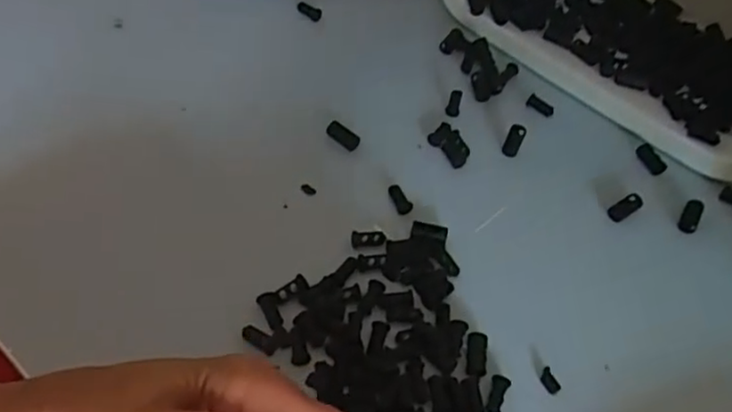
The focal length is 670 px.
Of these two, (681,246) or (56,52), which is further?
(56,52)

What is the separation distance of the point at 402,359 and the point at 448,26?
228 millimetres

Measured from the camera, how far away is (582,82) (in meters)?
0.402

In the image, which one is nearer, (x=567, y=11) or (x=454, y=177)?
(x=454, y=177)

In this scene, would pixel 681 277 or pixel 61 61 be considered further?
pixel 61 61

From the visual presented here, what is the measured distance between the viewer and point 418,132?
0.376 metres

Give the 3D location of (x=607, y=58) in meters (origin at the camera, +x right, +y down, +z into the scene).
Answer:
(0.145, -0.089, 0.405)

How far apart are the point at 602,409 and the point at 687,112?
0.190 metres

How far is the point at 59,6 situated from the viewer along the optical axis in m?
0.424

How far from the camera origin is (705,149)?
1.222 ft

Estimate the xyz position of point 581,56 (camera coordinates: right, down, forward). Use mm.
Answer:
(131, -91, 409)

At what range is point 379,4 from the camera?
431 mm

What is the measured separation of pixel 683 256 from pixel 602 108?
0.100 metres

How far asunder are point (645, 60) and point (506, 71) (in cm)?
8.6

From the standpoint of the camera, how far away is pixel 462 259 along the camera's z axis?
1.074ft

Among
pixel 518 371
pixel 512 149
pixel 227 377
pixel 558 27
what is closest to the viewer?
pixel 227 377

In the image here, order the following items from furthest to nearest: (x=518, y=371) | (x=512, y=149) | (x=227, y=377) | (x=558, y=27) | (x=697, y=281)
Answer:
(x=558, y=27) > (x=512, y=149) > (x=697, y=281) > (x=518, y=371) > (x=227, y=377)

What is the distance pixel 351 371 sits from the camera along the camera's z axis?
28.9 cm

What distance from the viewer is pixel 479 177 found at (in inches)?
14.30

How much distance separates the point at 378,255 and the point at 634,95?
0.190m

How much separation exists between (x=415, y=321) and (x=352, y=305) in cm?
3.0

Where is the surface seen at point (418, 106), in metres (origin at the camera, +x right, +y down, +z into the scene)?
(0.030, -0.057, 0.387)

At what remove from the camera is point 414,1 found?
433mm
